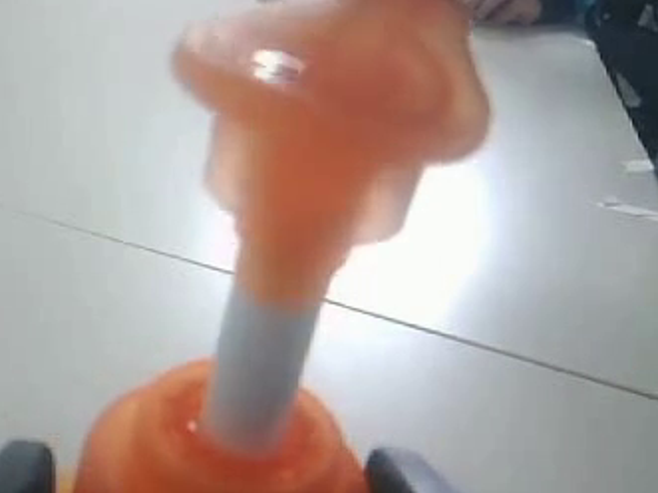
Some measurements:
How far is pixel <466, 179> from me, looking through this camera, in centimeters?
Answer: 73.9 cm.
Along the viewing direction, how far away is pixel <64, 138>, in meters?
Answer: Its depth is about 0.638 m.
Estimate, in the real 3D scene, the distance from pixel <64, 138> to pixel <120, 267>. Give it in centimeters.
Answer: Close to 15.2 cm.
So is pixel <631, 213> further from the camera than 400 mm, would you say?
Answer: yes
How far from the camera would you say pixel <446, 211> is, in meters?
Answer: About 0.686 m from the camera.
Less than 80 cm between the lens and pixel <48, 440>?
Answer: yes
